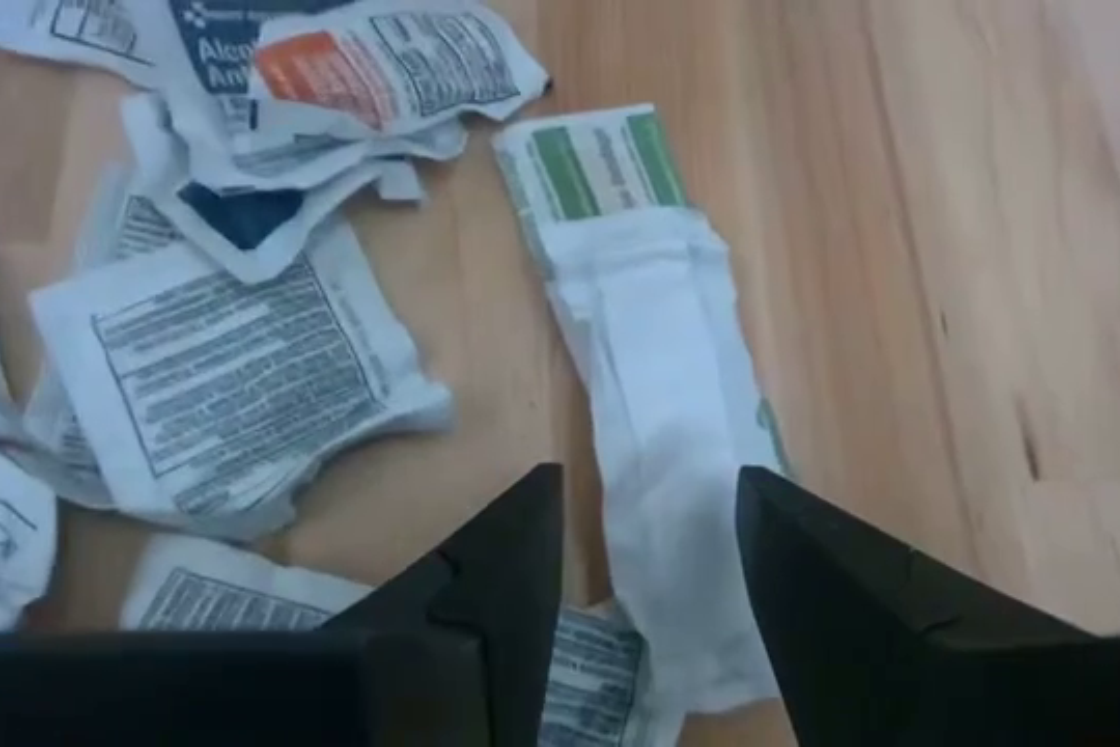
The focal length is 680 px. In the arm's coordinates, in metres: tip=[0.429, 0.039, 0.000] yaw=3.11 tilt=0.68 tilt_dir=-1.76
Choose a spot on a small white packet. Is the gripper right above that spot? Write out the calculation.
Small white packet: pixel (77, 32)
Spot straight below the gripper: (646, 493)
Gap right in the picture ≈ -0.108 m
Gap up in the picture ≈ 0.085 m
Picture right, in the arm's axes = (cos(yaw), sin(yaw)) = (cos(3.11), sin(3.11)) = (-1.000, 0.032)
Picture up, in the arm's axes = (-sin(yaw), cos(yaw)) = (-0.032, -1.000)
Move = gap right × picture right + gap up × picture up = -0.108 × (-1.000, 0.032) + 0.085 × (-0.032, -1.000) = (0.105, -0.088) m
Target = tip + move = (0.429, 0.039) + (0.105, -0.088) = (0.534, -0.049) m
Distance to move = √(0.105² + (-0.088)²) = 0.137 m
Lined up (within 0.02 m)? 0.137 ≥ 0.02, so no
